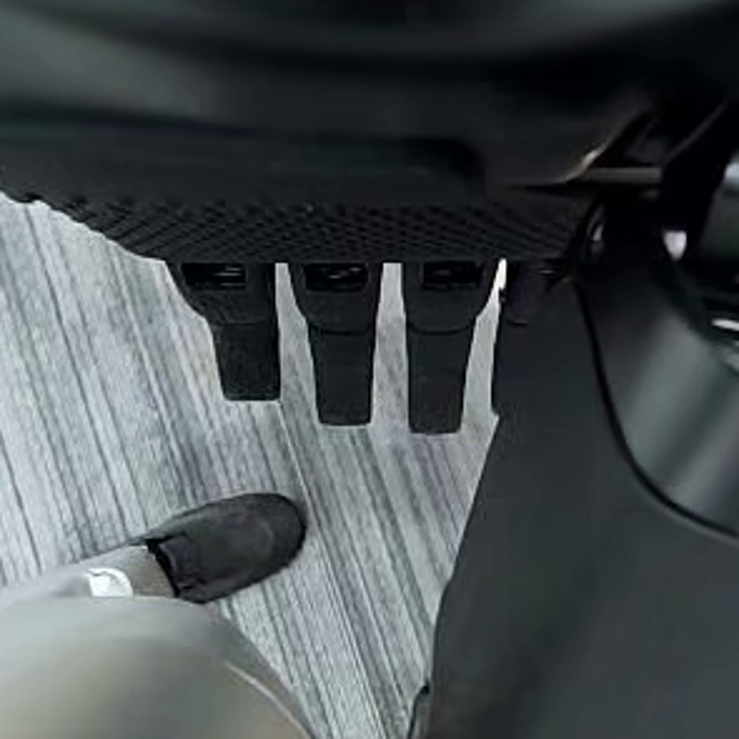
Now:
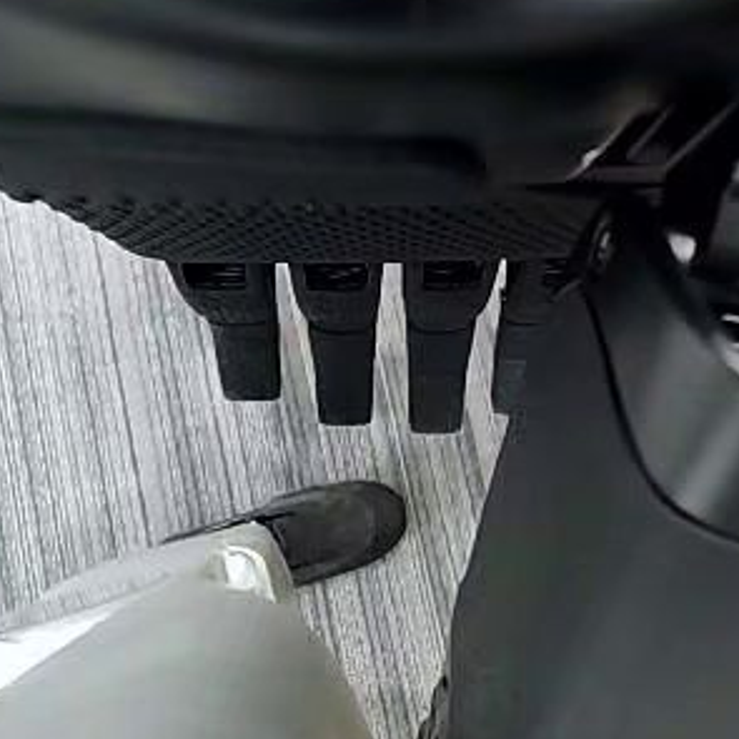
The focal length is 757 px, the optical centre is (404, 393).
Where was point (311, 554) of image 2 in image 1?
[208, 571]
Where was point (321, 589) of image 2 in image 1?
[227, 604]
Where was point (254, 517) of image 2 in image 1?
[146, 539]
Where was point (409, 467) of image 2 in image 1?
[305, 471]
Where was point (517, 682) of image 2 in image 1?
on the gripper
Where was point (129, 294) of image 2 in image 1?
out of view
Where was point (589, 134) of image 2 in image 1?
on the gripper
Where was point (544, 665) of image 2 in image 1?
on the gripper
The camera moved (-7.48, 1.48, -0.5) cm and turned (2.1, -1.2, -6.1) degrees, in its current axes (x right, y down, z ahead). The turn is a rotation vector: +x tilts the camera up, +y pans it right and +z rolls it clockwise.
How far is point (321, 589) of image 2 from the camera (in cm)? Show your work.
Match in image 1: (227, 604)
Lens distortion: small
Without the rotation = (227, 604) rotated by (-2.1, 1.2, 6.1) degrees = (219, 614)
Shift in x = 219 - 321 = -102 px
Pixels from centre = 219 - 404 = -185 px
Depth = (focal length * move right - pixels from centre * move ahead) / shift = (757 * (-7.48) - (-185) * (-0.5)) / (-102) = (-5662.36 - 92.5) / (-102) = -5754.86 / (-102) = 56.4 cm
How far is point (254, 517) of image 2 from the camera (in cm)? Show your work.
Match in image 1: (146, 539)
Lens distortion: small
Without the rotation = (146, 539) rotated by (-2.1, 1.2, 6.1) degrees = (146, 539)
Shift in x = 146 - 254 = -108 px
Pixels from centre = 146 - 404 = -258 px
Depth = (focal length * move right - pixels from centre * move ahead) / shift = (757 * (-7.48) - (-258) * (-0.5)) / (-108) = (-5662.36 - 129) / (-108) = -5791.36 / (-108) = 53.6 cm
